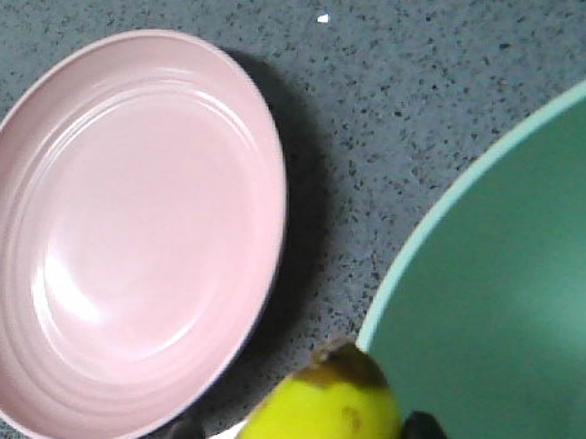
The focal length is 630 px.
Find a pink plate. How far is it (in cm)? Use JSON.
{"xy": [119, 236], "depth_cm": 31.2}
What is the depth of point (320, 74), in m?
0.285
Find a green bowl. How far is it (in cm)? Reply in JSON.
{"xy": [525, 320], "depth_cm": 18.4}
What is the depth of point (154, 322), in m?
0.293
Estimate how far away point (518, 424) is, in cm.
18.9
